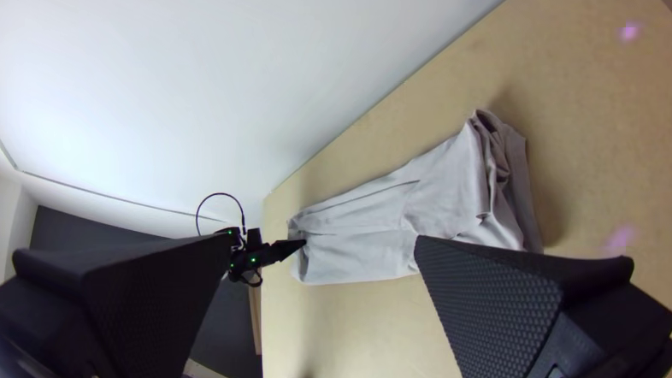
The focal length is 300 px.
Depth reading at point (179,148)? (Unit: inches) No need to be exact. ~30 inches.
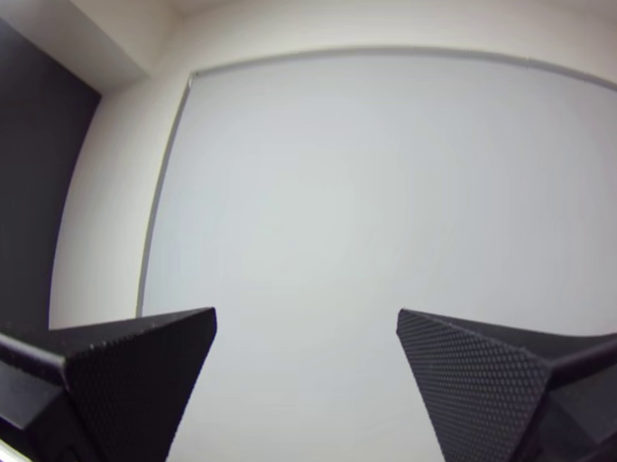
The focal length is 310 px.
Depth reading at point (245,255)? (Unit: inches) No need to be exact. ~28 inches.
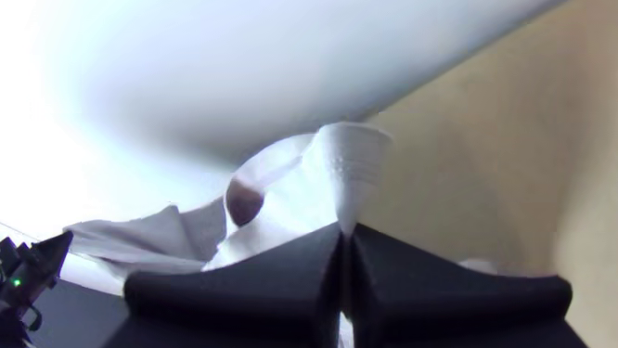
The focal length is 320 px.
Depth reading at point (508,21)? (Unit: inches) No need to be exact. ~15 inches.
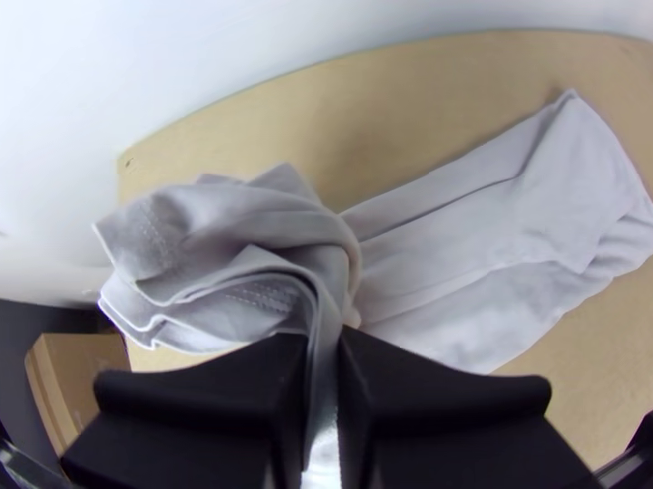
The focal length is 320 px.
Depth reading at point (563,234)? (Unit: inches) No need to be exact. ~10 inches.
